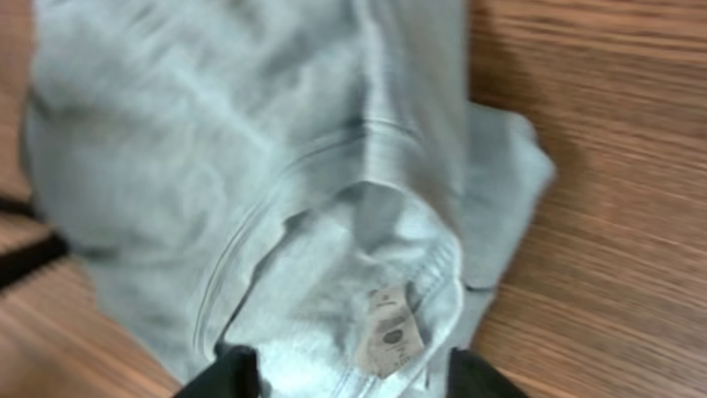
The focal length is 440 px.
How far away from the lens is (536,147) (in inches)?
5.65

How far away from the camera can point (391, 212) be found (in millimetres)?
163

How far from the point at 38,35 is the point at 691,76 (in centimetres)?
28.7

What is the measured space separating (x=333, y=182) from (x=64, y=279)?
22.3 cm

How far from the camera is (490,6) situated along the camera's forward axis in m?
0.143

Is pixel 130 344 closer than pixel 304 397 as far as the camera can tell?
No

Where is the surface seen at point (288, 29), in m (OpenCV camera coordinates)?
(-0.025, -0.065, 0.171)

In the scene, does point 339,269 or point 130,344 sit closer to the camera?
point 339,269

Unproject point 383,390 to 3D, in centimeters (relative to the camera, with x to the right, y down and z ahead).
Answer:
(1.3, 8.1, 18.4)

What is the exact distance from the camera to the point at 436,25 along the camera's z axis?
0.145 m

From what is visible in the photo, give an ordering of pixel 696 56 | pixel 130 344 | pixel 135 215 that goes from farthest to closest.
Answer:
pixel 130 344 > pixel 135 215 > pixel 696 56

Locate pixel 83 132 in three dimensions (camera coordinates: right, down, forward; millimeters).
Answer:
(-145, -36, 235)

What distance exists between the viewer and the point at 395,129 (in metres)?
0.148

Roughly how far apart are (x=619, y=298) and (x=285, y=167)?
5.14 inches

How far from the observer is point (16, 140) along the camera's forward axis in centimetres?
26.9

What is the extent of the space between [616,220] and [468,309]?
0.191 feet

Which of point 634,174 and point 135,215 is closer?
point 634,174

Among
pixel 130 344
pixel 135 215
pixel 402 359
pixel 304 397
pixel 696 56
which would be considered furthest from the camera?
pixel 130 344

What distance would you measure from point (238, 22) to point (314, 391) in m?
0.163

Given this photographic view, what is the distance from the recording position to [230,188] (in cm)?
20.0

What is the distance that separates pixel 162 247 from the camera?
22.9 cm

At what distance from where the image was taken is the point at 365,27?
5.85 inches

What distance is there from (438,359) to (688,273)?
0.090 m
